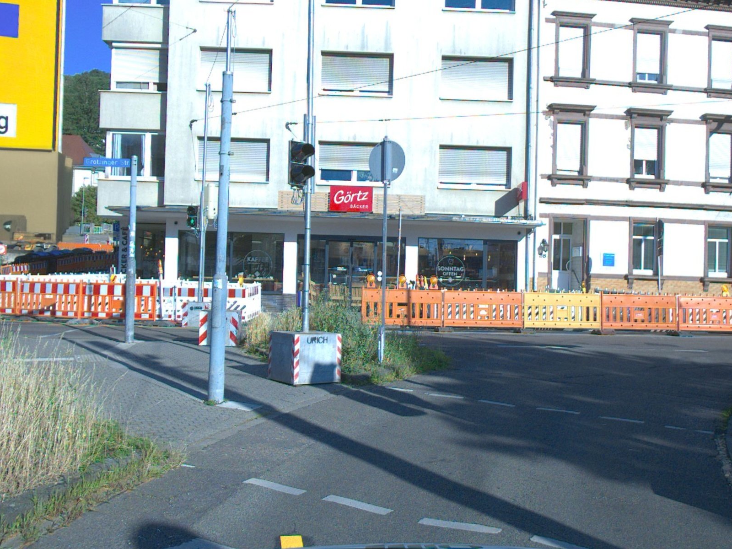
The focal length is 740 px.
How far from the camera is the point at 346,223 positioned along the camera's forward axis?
2573cm

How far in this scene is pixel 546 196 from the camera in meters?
25.7

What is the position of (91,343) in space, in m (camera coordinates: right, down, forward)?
(-5.03, 1.21, 13.68)

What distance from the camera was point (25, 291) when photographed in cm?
2019

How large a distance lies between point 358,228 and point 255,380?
16.3m

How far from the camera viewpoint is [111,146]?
2656cm

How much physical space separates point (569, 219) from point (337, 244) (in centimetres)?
940

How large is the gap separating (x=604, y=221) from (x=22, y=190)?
23410 mm

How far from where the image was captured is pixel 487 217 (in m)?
25.6

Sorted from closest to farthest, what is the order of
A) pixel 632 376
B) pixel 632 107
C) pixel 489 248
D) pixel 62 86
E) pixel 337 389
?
pixel 62 86 → pixel 337 389 → pixel 632 376 → pixel 632 107 → pixel 489 248

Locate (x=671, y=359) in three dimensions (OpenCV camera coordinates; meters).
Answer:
(5.77, 1.52, 13.81)

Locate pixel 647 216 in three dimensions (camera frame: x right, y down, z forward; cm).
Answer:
(1011, -200, 2630)

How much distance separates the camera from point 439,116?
25662 millimetres

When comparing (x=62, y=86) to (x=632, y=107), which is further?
(x=632, y=107)

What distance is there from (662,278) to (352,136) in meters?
12.1

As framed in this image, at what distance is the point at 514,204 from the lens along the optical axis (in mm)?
25580

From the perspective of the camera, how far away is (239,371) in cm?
1042

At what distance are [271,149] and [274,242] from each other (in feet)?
17.8

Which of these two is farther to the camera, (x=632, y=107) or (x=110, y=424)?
(x=632, y=107)

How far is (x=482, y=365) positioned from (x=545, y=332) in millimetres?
7595

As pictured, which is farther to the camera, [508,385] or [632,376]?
[632,376]

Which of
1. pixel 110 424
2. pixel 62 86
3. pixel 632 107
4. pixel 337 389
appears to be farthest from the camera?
pixel 632 107

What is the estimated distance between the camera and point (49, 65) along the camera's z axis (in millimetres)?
5504
